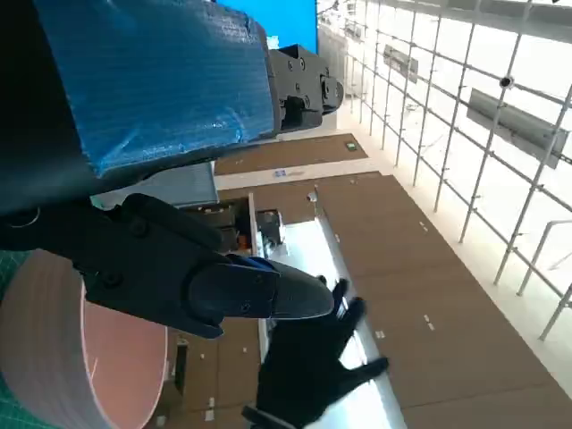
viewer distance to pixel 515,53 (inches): 105.7
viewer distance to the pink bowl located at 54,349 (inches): 9.5
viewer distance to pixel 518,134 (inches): 107.2
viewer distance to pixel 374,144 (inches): 185.2
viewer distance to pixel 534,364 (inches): 84.5
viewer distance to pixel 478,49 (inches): 120.7
